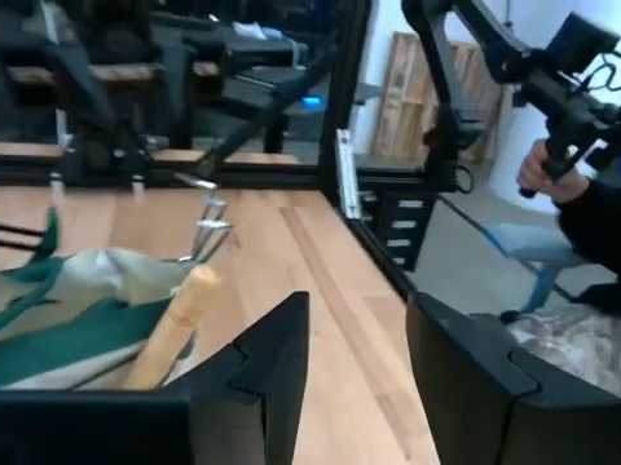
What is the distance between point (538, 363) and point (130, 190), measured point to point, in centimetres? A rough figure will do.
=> Approximately 66 cm
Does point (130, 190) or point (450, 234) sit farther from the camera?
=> Point (450, 234)
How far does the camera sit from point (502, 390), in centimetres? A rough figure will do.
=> Approximately 6 cm
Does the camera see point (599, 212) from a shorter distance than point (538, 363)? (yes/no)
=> No
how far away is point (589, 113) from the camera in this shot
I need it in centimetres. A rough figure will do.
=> Approximately 52 cm
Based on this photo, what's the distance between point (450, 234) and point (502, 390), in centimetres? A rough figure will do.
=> Approximately 271 cm
